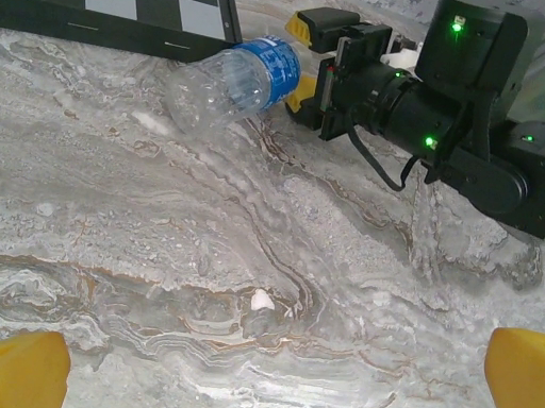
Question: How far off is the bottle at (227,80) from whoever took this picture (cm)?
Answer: Relative to the camera, the bottle at (227,80) sits at a depth of 34.0 centimeters.

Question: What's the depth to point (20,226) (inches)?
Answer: Relative to the camera, point (20,226) sits at a depth of 11.1 inches.

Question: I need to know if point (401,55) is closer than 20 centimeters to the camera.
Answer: No

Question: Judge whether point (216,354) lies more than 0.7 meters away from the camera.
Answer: No

